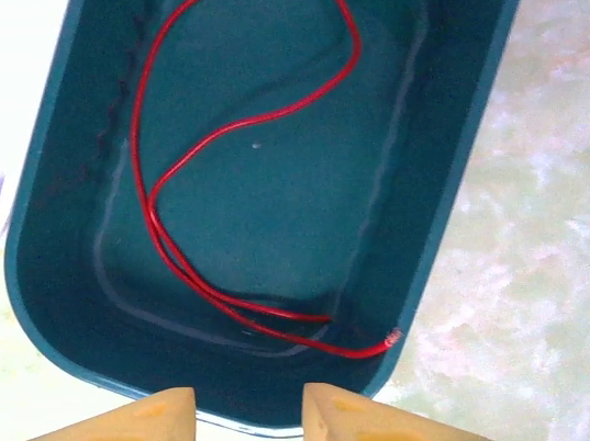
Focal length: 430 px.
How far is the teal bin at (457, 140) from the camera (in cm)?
16.8
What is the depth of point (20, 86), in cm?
23.1
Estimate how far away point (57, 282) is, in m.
0.20
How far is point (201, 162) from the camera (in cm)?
22.9
